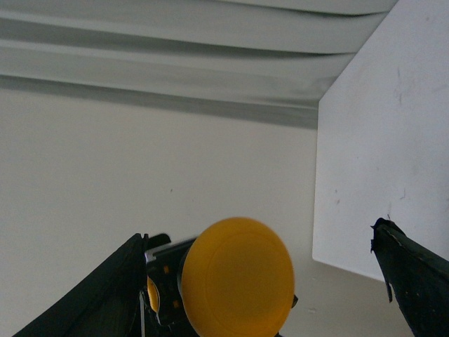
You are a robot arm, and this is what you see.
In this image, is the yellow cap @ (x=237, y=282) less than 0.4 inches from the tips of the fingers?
No.
